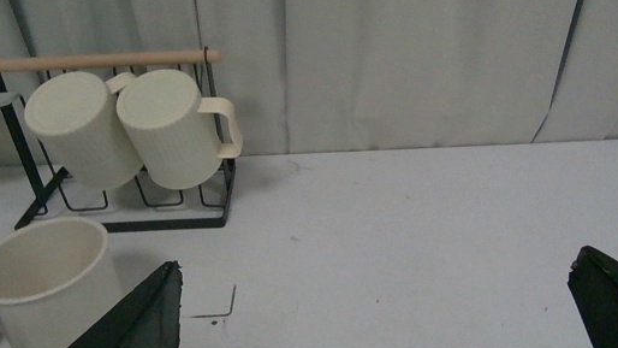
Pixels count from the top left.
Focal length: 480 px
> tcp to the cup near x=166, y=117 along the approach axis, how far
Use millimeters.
307 mm.
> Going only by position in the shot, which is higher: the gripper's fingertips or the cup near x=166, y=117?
The cup near x=166, y=117.
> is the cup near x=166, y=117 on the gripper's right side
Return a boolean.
False
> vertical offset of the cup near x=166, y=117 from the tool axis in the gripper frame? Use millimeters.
112 mm down.
